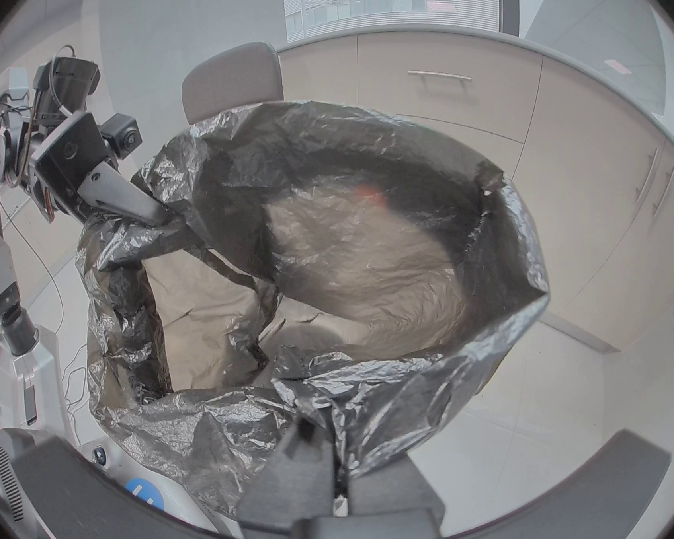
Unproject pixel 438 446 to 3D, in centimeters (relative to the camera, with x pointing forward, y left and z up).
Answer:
(39.1, -26.3, -45.4)

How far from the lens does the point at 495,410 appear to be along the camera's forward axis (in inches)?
16.96

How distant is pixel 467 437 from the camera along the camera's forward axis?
1.294ft

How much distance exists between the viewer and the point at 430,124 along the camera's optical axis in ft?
1.43

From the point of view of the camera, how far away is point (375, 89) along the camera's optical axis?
1.456 feet

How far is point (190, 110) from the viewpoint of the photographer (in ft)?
1.64

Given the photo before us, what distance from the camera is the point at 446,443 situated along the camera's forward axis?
1.298ft

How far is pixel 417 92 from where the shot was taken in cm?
39.8

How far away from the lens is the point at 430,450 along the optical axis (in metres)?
0.39

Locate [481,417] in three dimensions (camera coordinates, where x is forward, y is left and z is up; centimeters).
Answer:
(42.4, -41.0, -41.5)

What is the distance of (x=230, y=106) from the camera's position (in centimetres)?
49.2

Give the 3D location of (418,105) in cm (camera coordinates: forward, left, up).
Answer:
(42.0, -20.6, 41.6)
